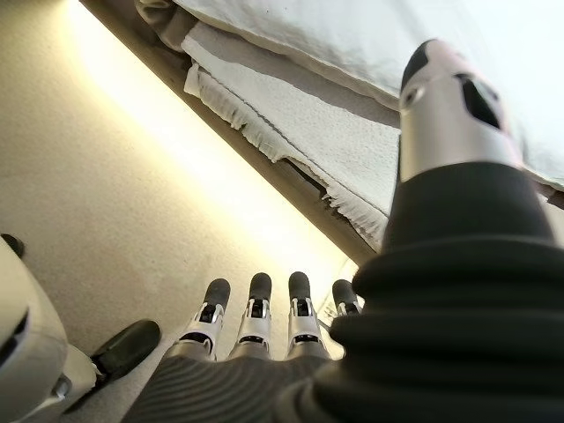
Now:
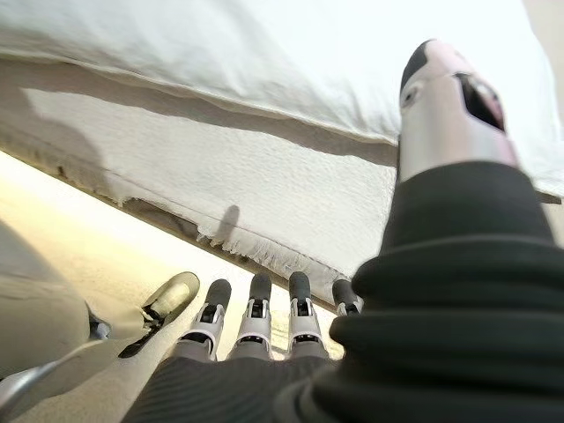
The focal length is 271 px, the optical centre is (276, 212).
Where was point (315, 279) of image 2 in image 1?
hidden
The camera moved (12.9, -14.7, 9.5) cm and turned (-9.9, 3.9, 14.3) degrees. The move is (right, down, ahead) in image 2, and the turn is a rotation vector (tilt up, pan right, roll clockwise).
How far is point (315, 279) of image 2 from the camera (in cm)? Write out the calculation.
In image 1: hidden, so can't triangulate
Depth by eye ≈ 35.7 cm
